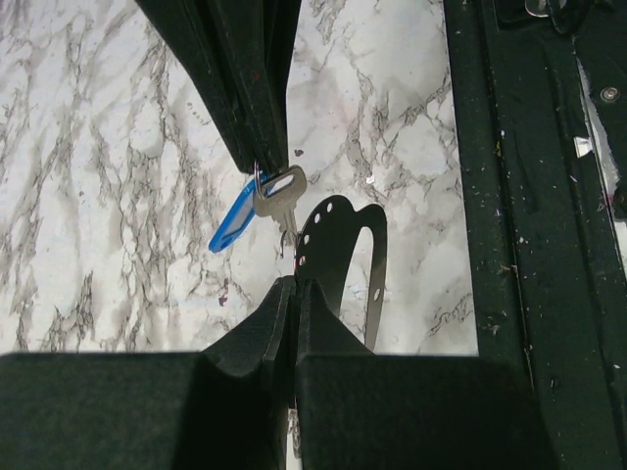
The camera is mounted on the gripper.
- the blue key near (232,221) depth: 16 centimetres
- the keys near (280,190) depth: 15 centimetres
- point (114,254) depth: 40 centimetres
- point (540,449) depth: 3 centimetres
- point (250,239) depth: 35 centimetres
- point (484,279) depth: 29 centimetres
